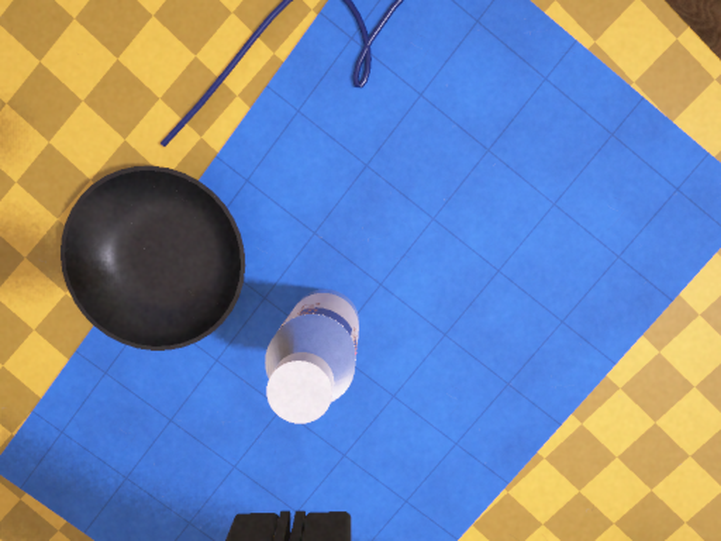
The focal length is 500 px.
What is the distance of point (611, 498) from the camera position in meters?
0.375

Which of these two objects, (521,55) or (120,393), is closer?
(521,55)

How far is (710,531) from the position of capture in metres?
0.377

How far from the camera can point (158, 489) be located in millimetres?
380

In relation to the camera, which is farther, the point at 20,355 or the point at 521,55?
the point at 20,355

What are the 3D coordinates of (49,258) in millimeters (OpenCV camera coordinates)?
(-224, -9, 359)

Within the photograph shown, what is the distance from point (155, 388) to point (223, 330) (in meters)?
0.068

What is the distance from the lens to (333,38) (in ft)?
1.090

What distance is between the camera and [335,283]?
13.98 inches

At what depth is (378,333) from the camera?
360 mm

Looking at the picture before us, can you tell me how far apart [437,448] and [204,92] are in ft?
0.998

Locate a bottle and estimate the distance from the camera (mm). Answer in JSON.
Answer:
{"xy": [313, 357], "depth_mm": 234}

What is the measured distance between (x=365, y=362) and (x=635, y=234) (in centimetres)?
21.0

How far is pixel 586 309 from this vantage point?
35.4cm

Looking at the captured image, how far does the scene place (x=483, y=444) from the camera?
0.370 metres

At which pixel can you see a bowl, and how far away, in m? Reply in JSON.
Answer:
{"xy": [152, 258], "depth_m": 0.351}

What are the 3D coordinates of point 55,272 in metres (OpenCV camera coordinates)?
(-0.221, 0.002, 0.360)

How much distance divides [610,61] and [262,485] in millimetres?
390

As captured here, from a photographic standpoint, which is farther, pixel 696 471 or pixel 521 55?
pixel 696 471
